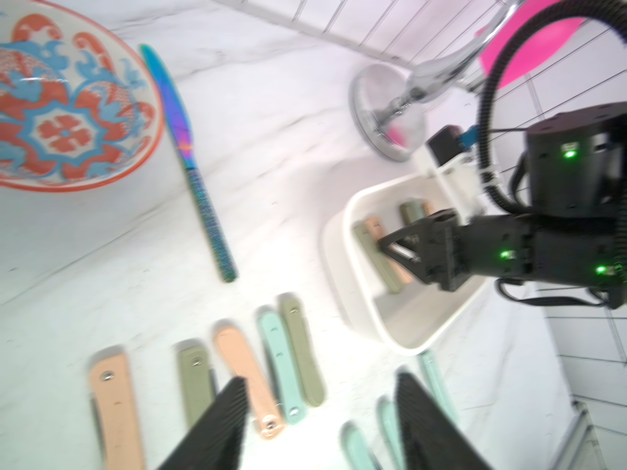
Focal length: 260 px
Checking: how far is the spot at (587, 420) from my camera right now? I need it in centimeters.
56.7cm
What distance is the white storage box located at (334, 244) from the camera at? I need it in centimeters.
26.9cm
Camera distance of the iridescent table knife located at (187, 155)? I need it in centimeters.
24.7cm
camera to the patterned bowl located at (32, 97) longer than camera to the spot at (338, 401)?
No
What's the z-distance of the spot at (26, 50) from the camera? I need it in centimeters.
17.9cm
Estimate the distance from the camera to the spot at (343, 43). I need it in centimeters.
45.3cm
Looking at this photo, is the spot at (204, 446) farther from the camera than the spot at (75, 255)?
No
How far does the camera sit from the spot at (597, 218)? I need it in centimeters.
19.6cm
